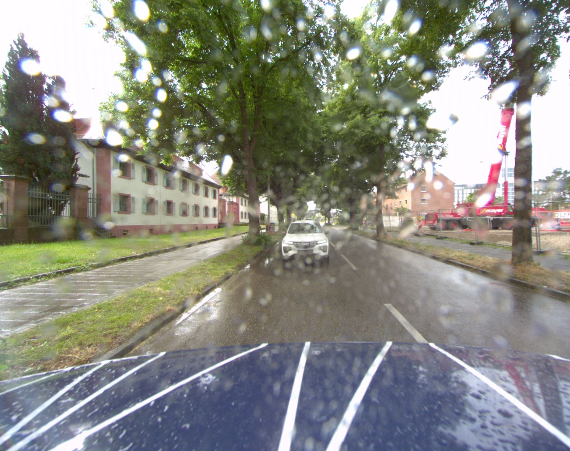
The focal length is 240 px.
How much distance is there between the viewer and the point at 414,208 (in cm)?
4958

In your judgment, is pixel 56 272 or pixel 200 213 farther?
pixel 200 213

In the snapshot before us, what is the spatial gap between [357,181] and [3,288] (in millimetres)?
26366

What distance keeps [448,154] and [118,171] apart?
2515cm

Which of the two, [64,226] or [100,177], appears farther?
[100,177]

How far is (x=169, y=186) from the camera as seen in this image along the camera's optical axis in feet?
92.2

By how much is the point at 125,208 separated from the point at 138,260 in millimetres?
15095

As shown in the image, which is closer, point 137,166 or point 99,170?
point 99,170

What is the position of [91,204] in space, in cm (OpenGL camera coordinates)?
(-1408, 151, -1933)

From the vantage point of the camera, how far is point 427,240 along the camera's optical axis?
606 inches

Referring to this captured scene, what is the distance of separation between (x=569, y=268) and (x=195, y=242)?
16.0 metres

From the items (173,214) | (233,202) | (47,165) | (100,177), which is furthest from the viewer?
(233,202)

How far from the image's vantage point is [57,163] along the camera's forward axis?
15.8 m

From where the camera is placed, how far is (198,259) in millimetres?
9898

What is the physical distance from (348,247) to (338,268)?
19.3ft

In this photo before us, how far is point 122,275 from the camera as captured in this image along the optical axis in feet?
24.4

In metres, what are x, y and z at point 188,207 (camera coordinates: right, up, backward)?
(-11.80, 2.26, -31.59)

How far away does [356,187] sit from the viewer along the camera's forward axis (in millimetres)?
26949

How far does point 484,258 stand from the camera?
28.8 feet

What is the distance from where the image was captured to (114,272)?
7.85 metres

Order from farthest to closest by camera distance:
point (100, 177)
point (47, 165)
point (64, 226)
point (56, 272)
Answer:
1. point (100, 177)
2. point (64, 226)
3. point (47, 165)
4. point (56, 272)

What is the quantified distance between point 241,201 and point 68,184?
125 feet

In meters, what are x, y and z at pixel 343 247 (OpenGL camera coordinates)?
(3.51, -1.26, -13.90)
